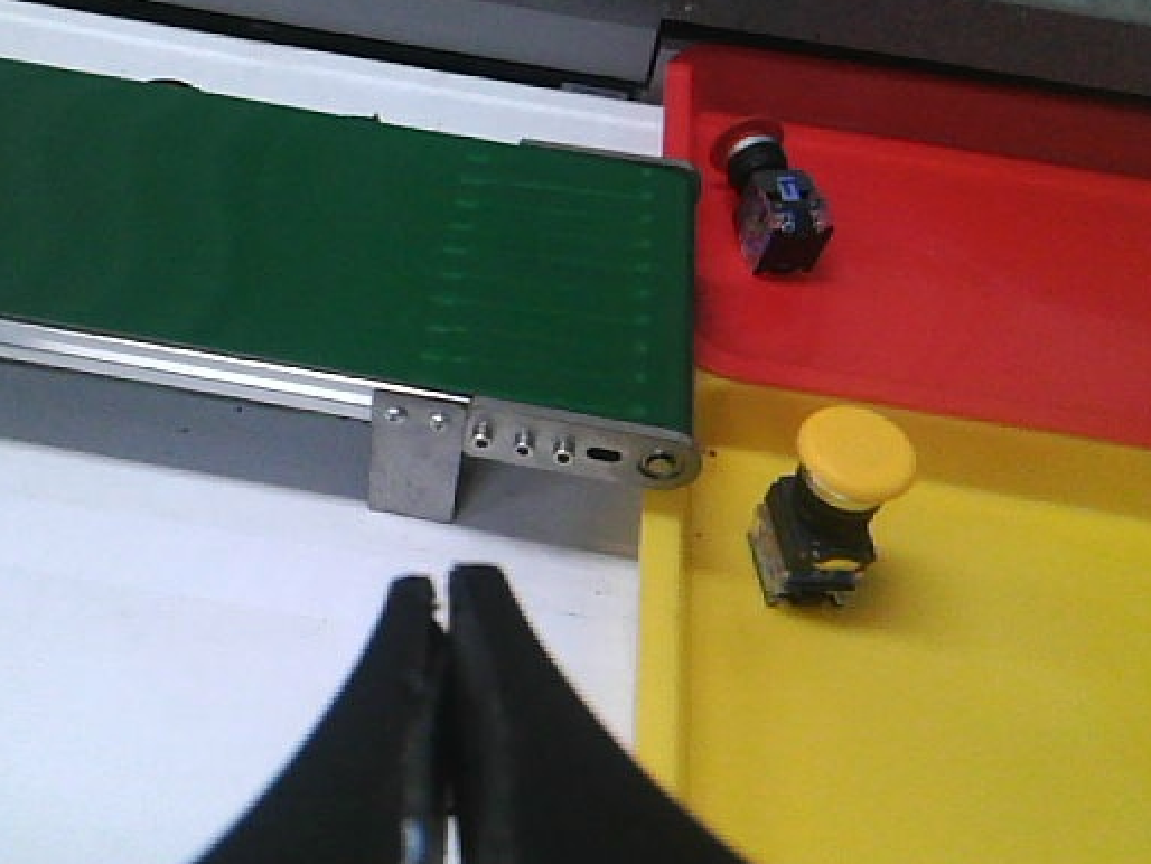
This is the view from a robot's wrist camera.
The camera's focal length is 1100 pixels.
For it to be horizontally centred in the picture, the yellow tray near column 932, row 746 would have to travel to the left.
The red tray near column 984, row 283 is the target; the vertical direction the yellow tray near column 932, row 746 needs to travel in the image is up.
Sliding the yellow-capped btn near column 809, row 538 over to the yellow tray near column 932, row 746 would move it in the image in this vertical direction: down.
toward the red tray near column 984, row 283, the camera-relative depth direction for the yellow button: farther
